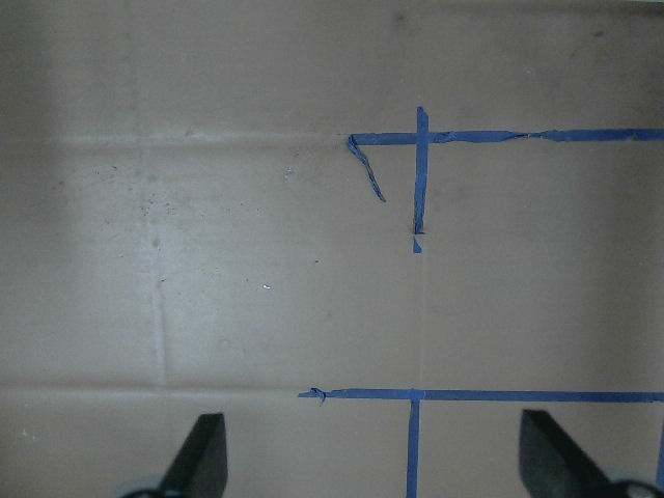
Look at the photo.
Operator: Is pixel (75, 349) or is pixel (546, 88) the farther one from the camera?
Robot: pixel (75, 349)
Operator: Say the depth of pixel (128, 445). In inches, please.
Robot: 19
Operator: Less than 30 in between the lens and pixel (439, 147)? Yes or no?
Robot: Yes
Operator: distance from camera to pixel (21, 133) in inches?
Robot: 17
